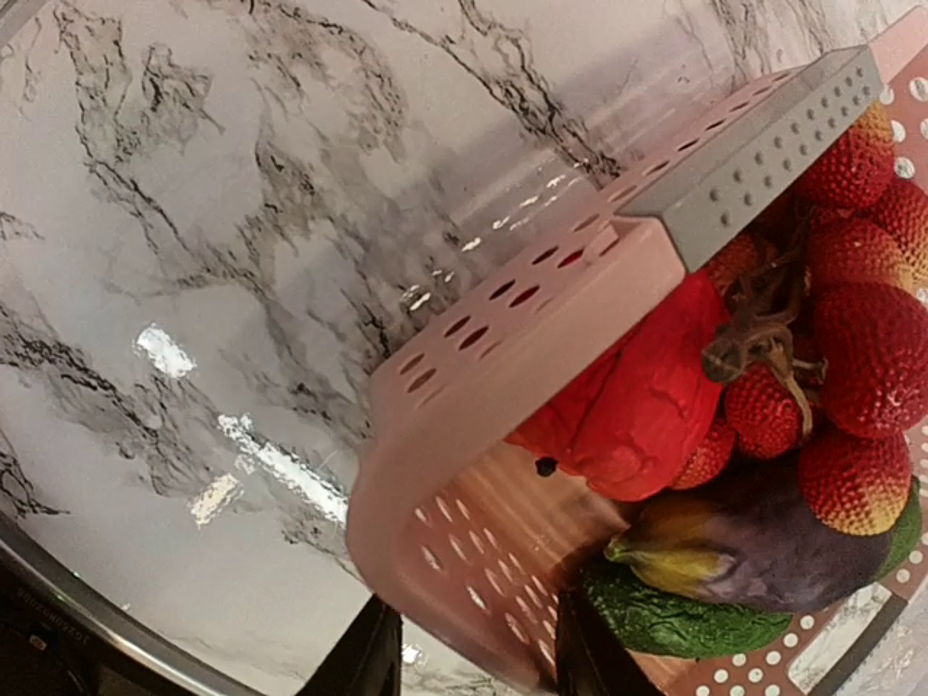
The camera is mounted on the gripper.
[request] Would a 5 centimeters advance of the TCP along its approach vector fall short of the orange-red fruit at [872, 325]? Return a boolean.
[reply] false
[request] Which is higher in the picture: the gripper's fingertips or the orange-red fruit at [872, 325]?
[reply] The orange-red fruit at [872, 325] is higher in the picture.
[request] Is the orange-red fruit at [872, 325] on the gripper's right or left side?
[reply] It's right for the orange-red fruit at [872, 325].
